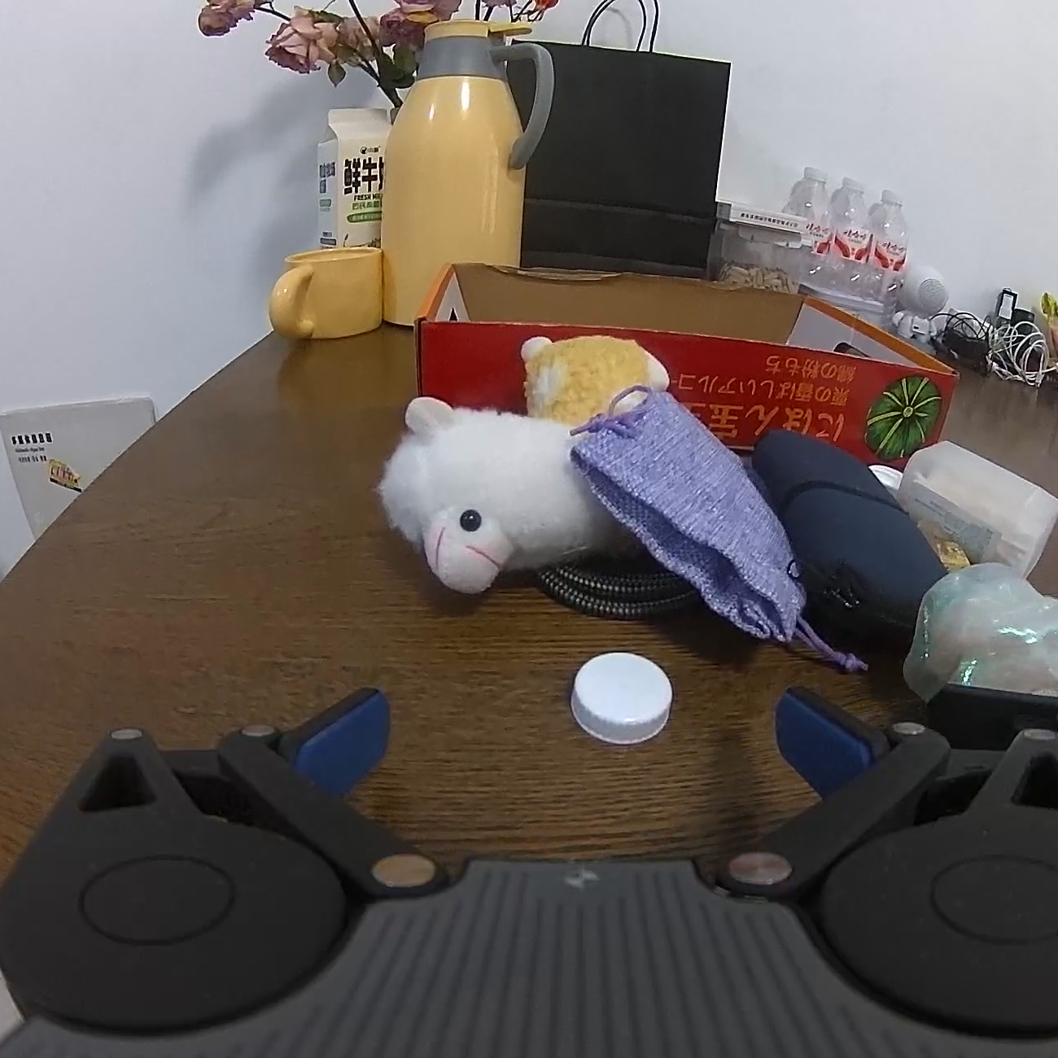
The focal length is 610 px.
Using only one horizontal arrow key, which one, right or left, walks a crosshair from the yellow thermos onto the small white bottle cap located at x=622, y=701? Right
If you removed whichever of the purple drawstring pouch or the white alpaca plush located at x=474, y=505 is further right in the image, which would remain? The white alpaca plush
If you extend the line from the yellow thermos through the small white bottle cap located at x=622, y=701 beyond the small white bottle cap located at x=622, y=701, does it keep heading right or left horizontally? Right
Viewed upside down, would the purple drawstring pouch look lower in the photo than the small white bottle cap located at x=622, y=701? Yes
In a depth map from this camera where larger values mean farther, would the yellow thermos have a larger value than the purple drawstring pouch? Yes
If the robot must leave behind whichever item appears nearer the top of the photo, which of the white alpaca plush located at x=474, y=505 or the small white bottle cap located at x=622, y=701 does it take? The small white bottle cap
